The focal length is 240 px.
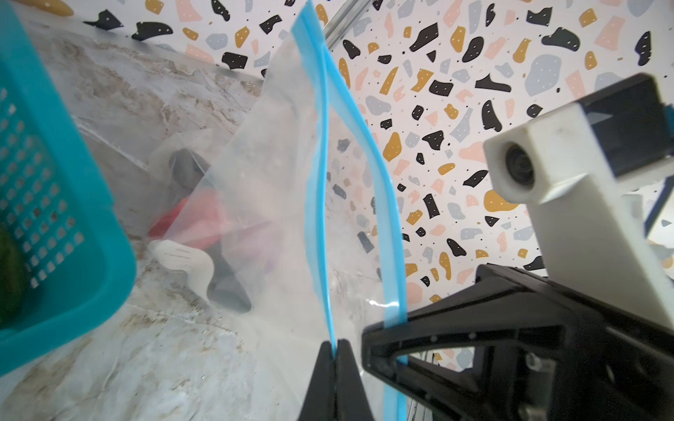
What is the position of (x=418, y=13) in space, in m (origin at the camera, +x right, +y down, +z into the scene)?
(0.173, -0.393, 0.478)

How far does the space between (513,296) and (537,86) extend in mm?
514

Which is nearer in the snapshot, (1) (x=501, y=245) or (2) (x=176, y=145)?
(2) (x=176, y=145)

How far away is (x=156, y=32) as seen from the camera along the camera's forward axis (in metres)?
0.364

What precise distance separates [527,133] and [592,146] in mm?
21

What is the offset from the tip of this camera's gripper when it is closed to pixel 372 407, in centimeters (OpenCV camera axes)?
(2.2, 4.3, 3.4)

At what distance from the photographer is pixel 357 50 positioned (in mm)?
544

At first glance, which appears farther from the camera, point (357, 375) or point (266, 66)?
point (266, 66)

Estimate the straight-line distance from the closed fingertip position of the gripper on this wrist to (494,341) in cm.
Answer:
6.6

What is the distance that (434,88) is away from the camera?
50.3 cm

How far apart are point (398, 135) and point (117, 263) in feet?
1.784

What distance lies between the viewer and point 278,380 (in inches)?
11.59

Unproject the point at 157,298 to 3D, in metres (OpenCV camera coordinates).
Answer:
(-0.174, 0.071, 0.235)

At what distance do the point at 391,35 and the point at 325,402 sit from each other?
624mm

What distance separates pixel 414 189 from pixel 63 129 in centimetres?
55.8

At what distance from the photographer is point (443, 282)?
593 millimetres

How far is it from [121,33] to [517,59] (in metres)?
0.650

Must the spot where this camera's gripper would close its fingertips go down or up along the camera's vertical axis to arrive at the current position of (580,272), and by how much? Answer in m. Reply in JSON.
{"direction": "up", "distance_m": 0.030}

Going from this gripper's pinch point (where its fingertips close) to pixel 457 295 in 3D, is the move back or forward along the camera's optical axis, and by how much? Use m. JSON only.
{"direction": "forward", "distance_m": 0.028}

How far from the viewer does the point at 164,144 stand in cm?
30.4

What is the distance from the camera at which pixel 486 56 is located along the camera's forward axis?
0.454m

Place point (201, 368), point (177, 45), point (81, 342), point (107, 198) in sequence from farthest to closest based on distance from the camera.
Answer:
point (177, 45), point (201, 368), point (81, 342), point (107, 198)

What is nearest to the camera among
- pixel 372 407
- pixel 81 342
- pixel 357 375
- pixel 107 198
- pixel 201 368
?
pixel 357 375

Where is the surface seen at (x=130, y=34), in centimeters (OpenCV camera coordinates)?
(-29.6, -25.7, 34.6)

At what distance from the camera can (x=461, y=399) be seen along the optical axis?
4.32 inches

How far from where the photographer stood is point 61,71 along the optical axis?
251 mm
